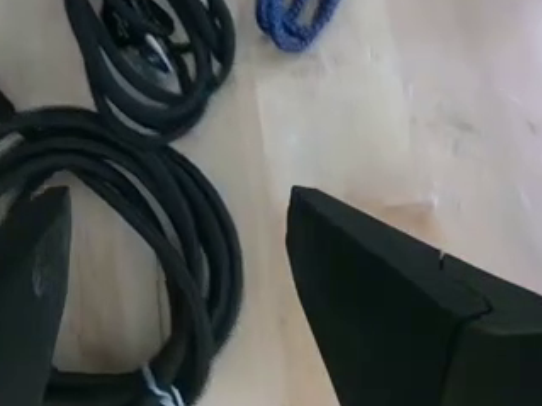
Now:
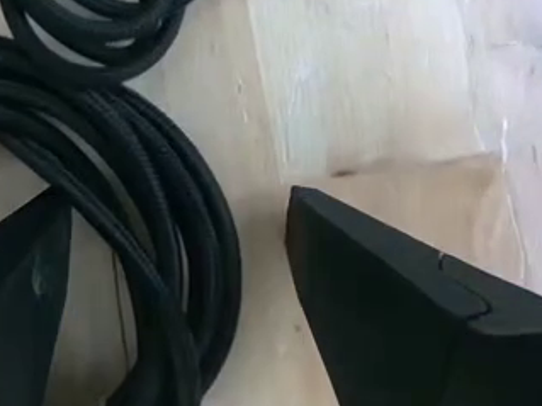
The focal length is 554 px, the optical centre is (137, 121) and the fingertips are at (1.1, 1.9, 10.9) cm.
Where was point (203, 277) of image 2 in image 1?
[218, 279]
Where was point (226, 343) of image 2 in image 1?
[231, 322]
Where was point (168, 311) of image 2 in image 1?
[193, 298]
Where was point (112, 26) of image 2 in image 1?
[165, 108]
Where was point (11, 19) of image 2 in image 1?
[95, 99]
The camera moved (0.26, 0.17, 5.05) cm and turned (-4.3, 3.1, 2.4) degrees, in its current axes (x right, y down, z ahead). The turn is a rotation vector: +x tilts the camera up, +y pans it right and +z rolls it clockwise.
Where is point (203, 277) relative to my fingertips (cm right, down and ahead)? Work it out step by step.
Match in image 1: (218, 279)
Lens distortion: small
Without the rotation = (218, 279) rotated by (4.3, -3.1, -2.4) degrees = (192, 231)
Parallax in y = 231 - 277 = -46 px
Pixels from centre = 231 - 121 = 110 px
Depth = (focal length · move down - pixels from centre · move ahead) / parallax = (554 · 0.17 - 110 · 5.05) / (-46) = (94.18 - 555.5) / (-46) = -461.32 / (-46) = 10.0 cm
Right of the camera = (x - centre x) · depth / focal length = (203 - 137) · 10.0 / 554 = 1.2 cm
Down from the camera = (y - centre y) · depth / focal length = (277 - 121) · 10.0 / 554 = 2.8 cm
Offset = (right, down, depth) - fingertips = (1.2, 2.8, 10.0) - (1.1, 1.9, 10.9) = (0.1, 0.9, -0.9) cm
Is that point where the fingertips would close? yes
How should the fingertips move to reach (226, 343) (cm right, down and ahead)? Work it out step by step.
Match in image 1: (231, 322)
Lens distortion: small
Without the rotation = (231, 322) rotated by (4.3, -3.1, -2.4) degrees = (206, 271)
Parallax in y = 271 - 343 = -72 px
Pixels from centre = 271 - 121 = 150 px
Depth = (focal length · move down - pixels from centre · move ahead) / parallax = (554 · 0.17 - 150 · 5.05) / (-72) = (94.18 - 757.5) / (-72) = -663.32 / (-72) = 9.2 cm
Right of the camera = (x - centre x) · depth / focal length = (226 - 137) · 9.2 / 554 = 1.5 cm
Down from the camera = (y - centre y) · depth / focal length = (343 - 121) · 9.2 / 554 = 3.7 cm
Offset = (right, down, depth) - fingertips = (1.5, 3.7, 9.2) - (1.1, 1.9, 10.9) = (0.4, 1.8, -1.7) cm
Is that point where the fingertips would close? maybe
